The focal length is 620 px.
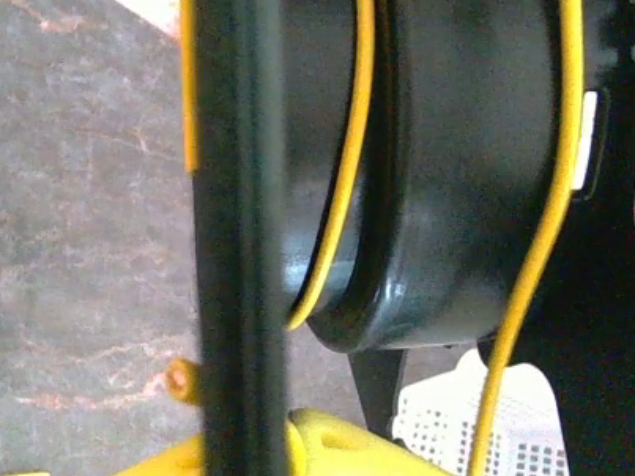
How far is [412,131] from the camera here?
3.63 inches

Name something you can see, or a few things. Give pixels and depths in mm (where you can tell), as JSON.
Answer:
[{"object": "spool", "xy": [235, 155], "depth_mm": 41}, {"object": "yellow cable", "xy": [361, 76]}]

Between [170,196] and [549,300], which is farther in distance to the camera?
[170,196]

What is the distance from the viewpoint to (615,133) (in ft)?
0.339

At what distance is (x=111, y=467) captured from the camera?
1.458 ft

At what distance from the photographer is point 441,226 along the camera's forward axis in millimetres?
98

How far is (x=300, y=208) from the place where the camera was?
0.096 m

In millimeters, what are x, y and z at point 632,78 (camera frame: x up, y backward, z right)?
(25, -100, 50)

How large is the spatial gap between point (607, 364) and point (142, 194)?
0.430 m

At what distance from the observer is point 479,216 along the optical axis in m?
0.099

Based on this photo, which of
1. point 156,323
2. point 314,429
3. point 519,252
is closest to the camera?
point 314,429

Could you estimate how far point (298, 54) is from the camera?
0.089 meters

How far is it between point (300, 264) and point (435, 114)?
31mm

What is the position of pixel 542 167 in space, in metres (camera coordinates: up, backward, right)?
(0.011, -0.099, 0.035)

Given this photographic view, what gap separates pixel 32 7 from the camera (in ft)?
1.471

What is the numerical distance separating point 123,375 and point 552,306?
403 mm

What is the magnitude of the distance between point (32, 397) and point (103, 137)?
0.654ft

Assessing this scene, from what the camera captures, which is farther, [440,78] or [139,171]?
[139,171]
